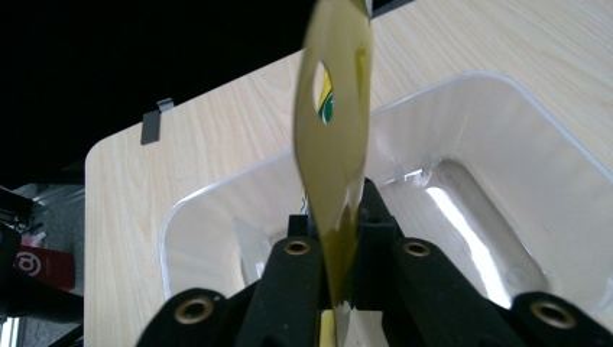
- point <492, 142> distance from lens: 22.5 cm
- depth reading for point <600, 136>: 25.2 cm
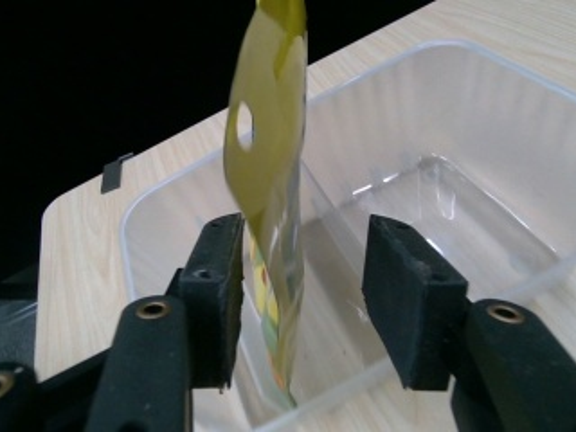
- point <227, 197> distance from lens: 26.3 cm
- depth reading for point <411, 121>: 28.8 cm
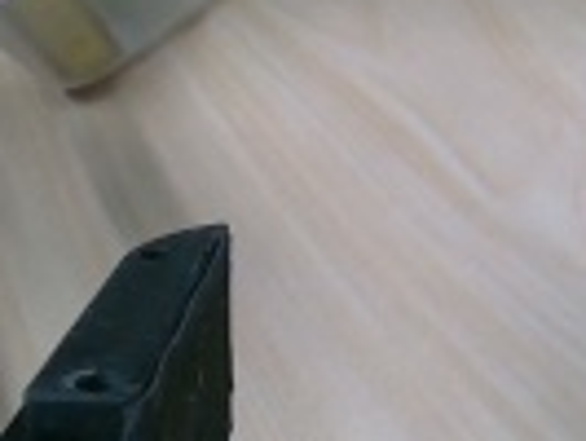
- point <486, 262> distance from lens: 22.2 cm
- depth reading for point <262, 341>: 23.9 cm
